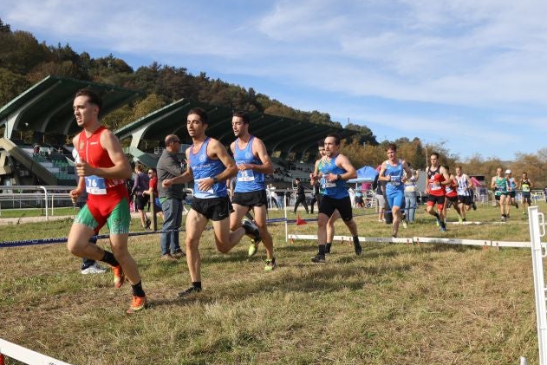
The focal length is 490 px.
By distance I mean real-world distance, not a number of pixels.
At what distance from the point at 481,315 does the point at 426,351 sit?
110cm

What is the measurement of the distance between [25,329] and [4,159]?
147 feet

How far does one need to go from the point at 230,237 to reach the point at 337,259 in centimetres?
222

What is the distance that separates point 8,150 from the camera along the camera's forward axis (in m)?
41.9

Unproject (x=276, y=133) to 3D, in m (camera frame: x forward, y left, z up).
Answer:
(66.06, -0.34, 6.60)

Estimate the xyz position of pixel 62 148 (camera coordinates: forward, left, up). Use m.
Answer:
(46.12, 19.89, 3.17)

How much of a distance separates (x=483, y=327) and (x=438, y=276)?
83.8 inches

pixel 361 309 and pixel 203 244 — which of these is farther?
pixel 203 244

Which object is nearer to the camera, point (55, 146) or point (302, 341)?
point (302, 341)

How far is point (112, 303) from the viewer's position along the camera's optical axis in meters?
4.86

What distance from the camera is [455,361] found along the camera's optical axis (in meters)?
3.07

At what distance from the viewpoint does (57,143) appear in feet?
164

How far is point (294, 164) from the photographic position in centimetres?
6862

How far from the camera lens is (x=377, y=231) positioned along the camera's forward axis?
485 inches

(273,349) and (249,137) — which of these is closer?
(273,349)

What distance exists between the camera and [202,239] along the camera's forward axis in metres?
10.2

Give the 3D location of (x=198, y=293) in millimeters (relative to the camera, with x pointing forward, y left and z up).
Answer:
(5137, 800, -1178)

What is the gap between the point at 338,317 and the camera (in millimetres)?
4083

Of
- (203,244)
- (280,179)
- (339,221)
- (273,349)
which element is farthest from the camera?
(280,179)

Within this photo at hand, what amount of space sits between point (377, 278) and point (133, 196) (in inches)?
369

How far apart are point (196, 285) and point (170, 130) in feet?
166

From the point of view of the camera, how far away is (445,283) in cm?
540

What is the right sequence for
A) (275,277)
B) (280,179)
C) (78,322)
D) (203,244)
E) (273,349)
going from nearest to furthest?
(273,349)
(78,322)
(275,277)
(203,244)
(280,179)
